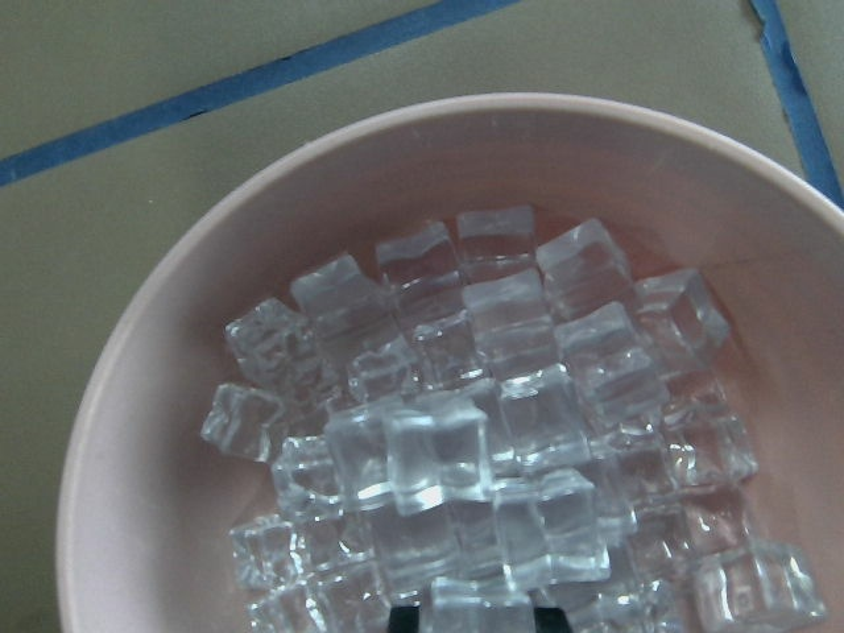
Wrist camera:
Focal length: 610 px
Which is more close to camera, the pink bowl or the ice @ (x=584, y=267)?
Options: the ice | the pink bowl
the pink bowl
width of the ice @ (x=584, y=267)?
1 inch
